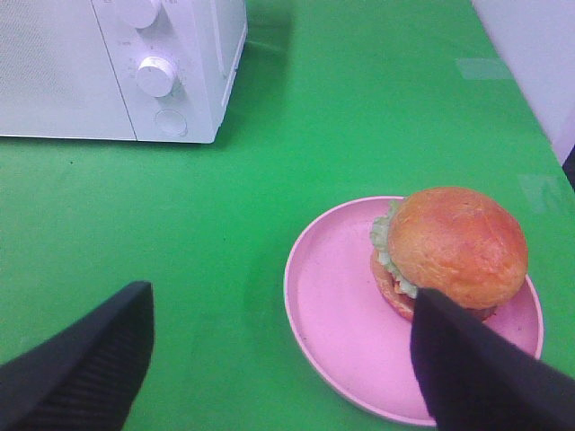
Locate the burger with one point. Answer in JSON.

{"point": [454, 248]}

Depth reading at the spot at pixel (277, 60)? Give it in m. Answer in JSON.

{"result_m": 0.661}

